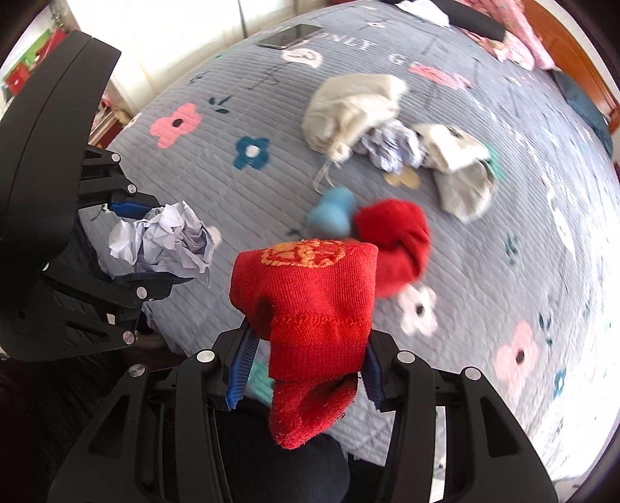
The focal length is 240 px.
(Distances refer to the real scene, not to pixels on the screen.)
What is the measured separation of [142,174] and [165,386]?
0.316 meters

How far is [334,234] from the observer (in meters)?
0.211

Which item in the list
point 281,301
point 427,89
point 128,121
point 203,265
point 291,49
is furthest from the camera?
point 128,121

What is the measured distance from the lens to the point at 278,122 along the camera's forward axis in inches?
11.03

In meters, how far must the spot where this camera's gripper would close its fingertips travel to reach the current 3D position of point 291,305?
0.049

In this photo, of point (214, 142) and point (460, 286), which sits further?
point (214, 142)

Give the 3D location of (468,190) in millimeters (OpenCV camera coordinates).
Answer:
(179, -69, 209)

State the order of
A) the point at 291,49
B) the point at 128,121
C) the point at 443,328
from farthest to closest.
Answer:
the point at 128,121
the point at 291,49
the point at 443,328

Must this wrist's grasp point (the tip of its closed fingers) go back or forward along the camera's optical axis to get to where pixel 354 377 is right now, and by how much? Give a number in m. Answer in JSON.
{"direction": "back", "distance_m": 0.042}

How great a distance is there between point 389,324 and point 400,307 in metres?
0.019

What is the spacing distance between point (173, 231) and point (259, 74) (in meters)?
0.357

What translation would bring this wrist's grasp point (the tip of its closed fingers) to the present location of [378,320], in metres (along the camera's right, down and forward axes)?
(0.068, 0.026, 0.084)

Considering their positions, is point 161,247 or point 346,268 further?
point 161,247

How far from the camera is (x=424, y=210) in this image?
238 millimetres

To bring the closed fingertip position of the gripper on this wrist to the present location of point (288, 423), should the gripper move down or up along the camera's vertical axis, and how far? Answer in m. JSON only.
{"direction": "down", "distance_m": 0.027}

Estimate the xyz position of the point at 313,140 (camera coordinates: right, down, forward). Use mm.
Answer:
(9, -121, 234)

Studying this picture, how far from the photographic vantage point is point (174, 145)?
0.279 m

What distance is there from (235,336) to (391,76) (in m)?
0.309

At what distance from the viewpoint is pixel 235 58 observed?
348 mm

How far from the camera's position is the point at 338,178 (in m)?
0.253

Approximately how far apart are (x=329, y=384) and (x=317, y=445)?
16.9cm

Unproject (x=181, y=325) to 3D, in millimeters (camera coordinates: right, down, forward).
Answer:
(-132, 77, 224)

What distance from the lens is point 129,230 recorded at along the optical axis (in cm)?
11.0

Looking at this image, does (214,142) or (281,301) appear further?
(214,142)

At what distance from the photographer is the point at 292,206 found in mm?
248

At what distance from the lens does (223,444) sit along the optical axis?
6.72 inches

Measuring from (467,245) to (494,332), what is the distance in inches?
4.32
